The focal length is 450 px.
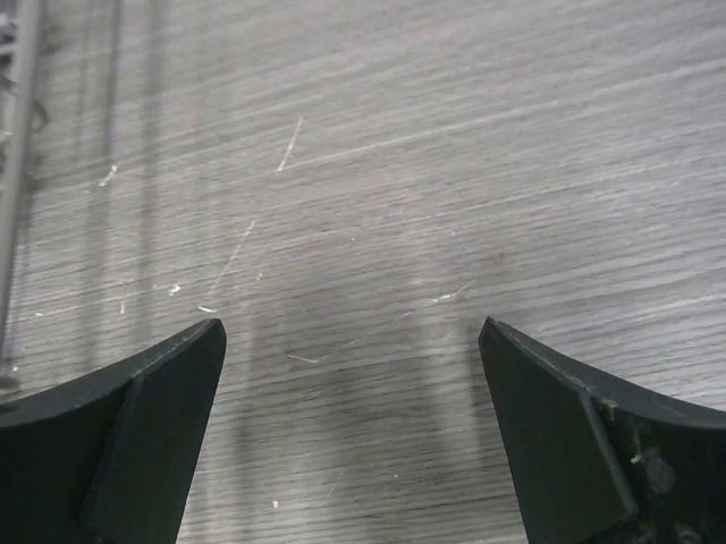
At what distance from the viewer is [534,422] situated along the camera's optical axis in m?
0.11

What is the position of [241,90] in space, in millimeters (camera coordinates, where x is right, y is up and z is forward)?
(-56, 90, 213)

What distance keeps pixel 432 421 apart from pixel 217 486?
85 millimetres

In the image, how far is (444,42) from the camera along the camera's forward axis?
199 mm

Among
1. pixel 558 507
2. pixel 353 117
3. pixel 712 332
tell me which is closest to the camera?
pixel 558 507

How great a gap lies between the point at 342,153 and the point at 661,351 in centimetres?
14.3

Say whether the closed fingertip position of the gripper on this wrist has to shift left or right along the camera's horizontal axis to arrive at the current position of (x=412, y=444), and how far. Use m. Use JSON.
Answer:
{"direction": "right", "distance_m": 0.022}

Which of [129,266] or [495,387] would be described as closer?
[495,387]

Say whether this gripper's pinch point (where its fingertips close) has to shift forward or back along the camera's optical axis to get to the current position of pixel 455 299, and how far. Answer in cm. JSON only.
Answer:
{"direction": "forward", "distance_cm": 2.0}

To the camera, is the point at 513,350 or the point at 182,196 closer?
the point at 513,350

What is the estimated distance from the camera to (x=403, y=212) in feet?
0.60

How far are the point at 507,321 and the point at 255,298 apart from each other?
99mm

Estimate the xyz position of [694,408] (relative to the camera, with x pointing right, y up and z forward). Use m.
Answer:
(0.059, -0.023, 0.078)

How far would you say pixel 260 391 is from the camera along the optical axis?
0.569ft

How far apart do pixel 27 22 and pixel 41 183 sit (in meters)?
0.11

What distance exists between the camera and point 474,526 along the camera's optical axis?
14.8 centimetres

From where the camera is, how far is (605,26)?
18.7 cm

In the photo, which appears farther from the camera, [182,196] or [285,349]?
[182,196]

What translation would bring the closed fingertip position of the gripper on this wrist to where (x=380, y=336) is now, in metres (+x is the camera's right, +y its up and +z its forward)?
(0.011, -0.005, 0.021)

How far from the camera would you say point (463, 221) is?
0.579 feet

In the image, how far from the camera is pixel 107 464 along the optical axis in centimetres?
8.2

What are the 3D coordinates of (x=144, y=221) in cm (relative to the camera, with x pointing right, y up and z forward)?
(-9.8, 2.6, 20.4)

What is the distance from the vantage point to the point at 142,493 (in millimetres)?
95

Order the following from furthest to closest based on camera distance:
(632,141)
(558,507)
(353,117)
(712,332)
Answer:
1. (353,117)
2. (632,141)
3. (712,332)
4. (558,507)

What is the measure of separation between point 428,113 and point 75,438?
172mm

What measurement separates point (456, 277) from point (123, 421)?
0.402ft

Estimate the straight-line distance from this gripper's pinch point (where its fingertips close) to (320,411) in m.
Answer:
0.04
